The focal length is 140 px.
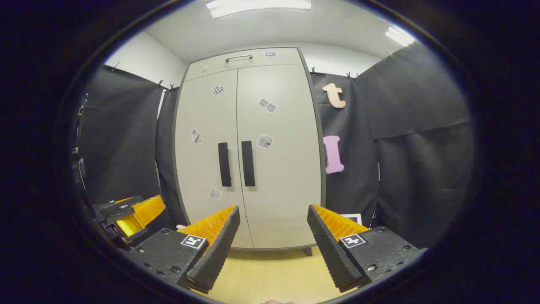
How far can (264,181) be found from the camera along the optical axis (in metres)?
0.395

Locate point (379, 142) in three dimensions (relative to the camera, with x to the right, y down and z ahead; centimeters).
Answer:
(83.1, -11.6, 79.1)

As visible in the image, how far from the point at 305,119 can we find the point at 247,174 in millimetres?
253

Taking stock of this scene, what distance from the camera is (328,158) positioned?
0.872 metres

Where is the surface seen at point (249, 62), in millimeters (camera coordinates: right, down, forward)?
(-83, -411, 403)

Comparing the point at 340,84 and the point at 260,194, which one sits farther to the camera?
the point at 340,84

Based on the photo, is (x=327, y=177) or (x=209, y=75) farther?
(x=327, y=177)

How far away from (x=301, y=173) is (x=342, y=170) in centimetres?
64.4

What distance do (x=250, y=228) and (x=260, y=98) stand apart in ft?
1.641

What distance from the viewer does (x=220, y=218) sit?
11.0cm

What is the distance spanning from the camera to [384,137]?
731 millimetres

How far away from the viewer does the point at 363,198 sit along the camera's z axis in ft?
2.796

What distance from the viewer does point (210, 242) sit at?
7.0 cm

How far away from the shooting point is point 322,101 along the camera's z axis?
0.899 m

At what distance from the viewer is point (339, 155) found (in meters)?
0.869

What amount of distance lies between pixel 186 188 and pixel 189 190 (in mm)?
16

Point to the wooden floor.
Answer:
(270,275)
